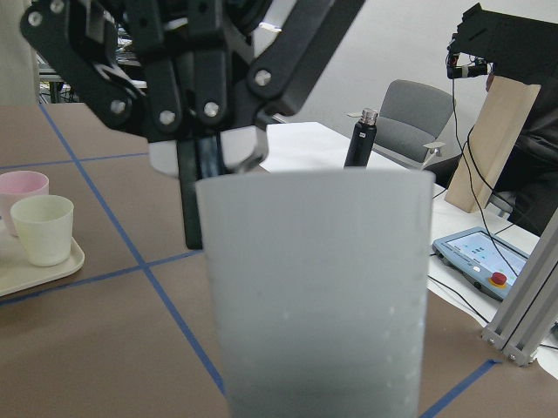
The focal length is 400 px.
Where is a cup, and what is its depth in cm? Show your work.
Position in the image: (36, 224)
Opposite edges: (42, 195), (42, 266)
Size in the image = 266 - 195 = 71 px
Real size ~ 10.2 cm
Depth = focal length * real size / size in the image = 400 * 10.2 / 71 = 57.5 cm
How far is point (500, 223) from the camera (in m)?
1.204
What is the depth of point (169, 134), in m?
0.198
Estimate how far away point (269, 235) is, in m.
0.130
